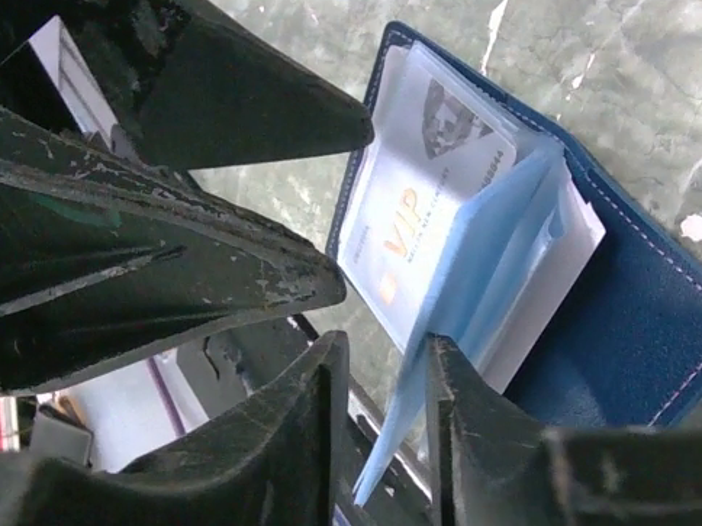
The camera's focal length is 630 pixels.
**Distance of the surface at <567, 51> from the lens? Round it.**
17 centimetres

**Is the surface at <592, 157> more distant from the camera than 8 centimetres?**
yes

**the depth at the surface at <518, 442>? Round it.**
8 centimetres

**How far away does the surface at <377, 254> sit from the point where this was shot? Round it.**
23 centimetres

**Camera distance of the surface at <22, 355>? Round it.**
15 centimetres

**How far back from the lens is the surface at <176, 31>? Round it.**
17 centimetres

